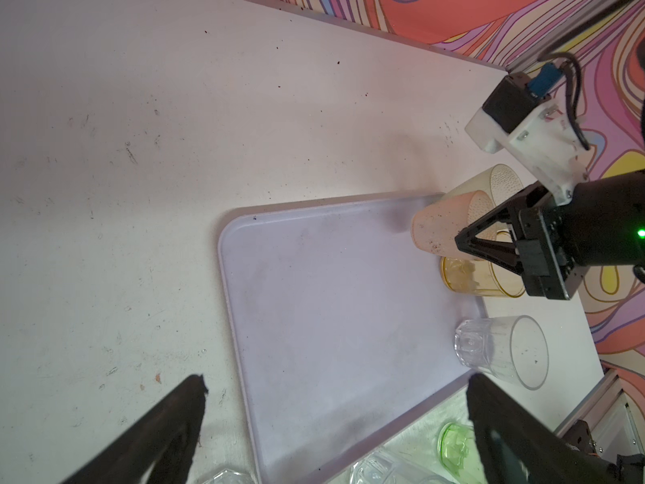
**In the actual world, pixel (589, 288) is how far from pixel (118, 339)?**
900 mm

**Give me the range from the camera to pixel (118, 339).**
242 mm

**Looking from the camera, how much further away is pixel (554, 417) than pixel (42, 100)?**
219 mm

